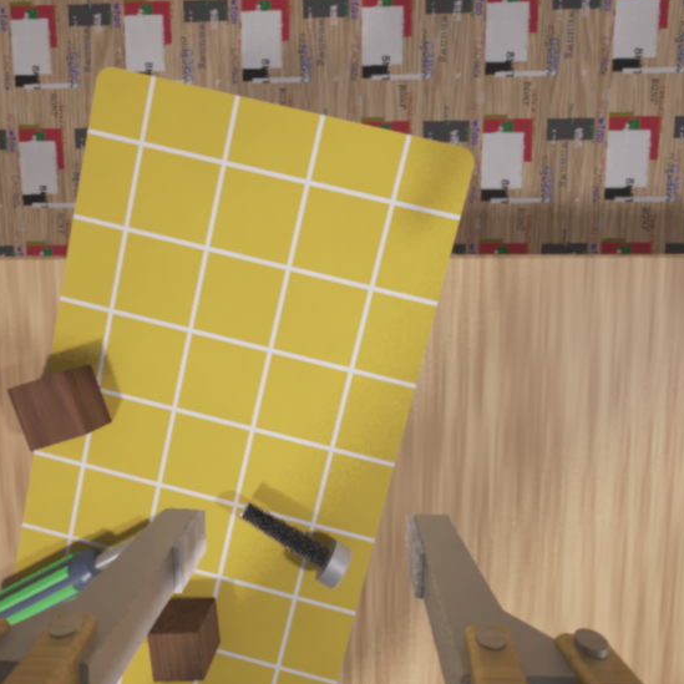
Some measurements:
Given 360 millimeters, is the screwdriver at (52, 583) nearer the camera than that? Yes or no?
yes
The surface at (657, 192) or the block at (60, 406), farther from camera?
That's the surface at (657, 192).
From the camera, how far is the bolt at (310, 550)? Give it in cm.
Somewhere near 24.1 centimeters.
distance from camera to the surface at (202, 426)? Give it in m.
Estimated at 0.254 meters.
